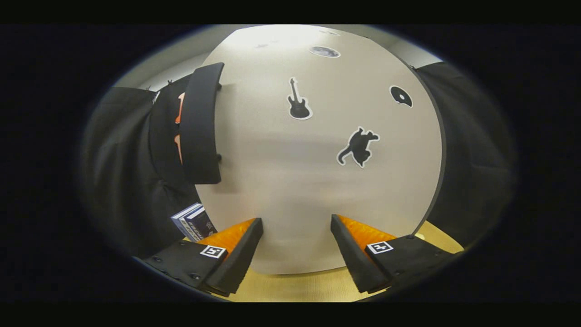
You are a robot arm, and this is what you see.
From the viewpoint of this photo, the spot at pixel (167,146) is 83.9 centimetres away.
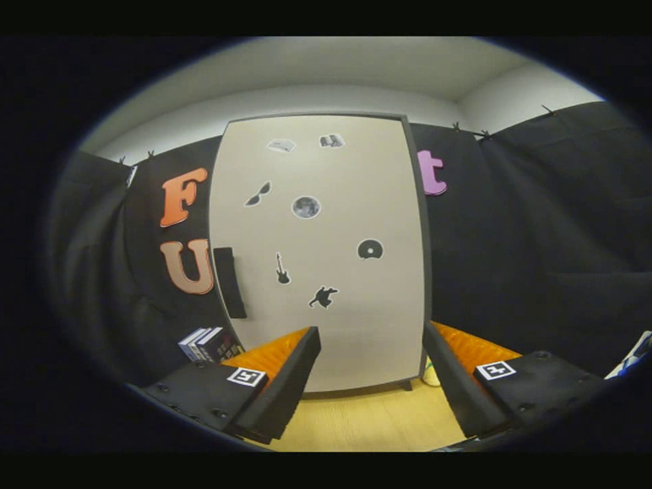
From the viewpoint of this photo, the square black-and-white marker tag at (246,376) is 8.3 centimetres away.
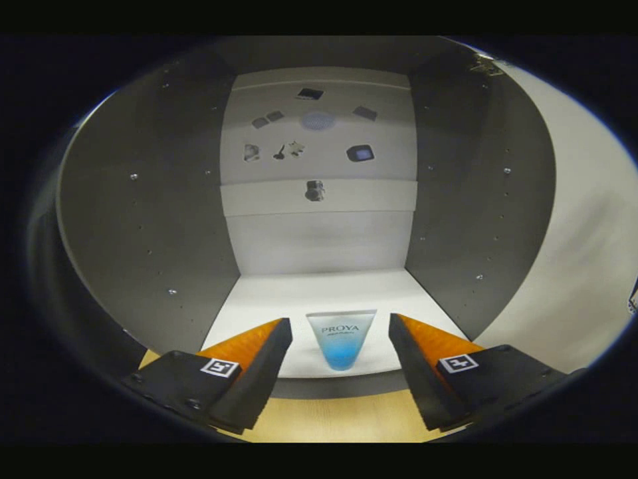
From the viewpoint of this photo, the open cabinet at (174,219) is 25.2 centimetres away.
